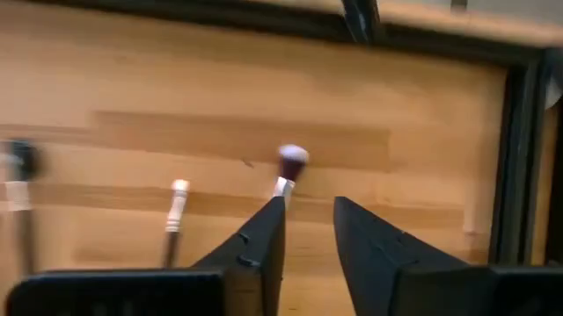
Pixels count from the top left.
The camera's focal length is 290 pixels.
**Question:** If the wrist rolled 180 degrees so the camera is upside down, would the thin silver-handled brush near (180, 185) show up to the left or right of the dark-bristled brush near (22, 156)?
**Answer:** Left

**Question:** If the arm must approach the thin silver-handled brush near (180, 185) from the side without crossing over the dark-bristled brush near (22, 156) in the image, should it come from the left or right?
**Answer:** Right

